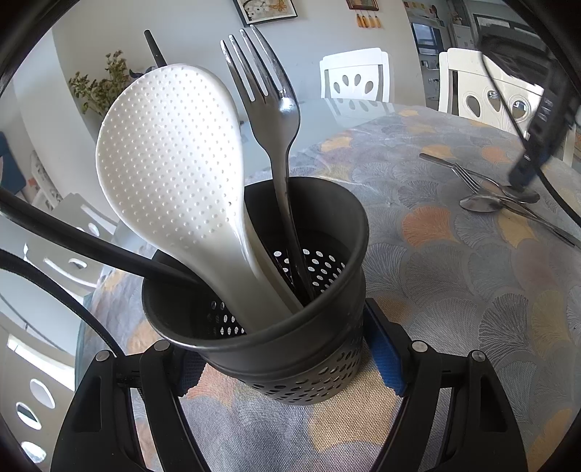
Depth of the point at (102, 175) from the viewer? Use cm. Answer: Around 6.2 cm.
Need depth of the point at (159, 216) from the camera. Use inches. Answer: Around 2.8 in.
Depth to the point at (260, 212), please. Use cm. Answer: Around 9.5 cm.
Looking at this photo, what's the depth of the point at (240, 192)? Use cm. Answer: Around 7.2 cm.
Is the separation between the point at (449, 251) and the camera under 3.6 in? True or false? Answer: False.
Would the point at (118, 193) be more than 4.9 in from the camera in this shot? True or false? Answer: False.
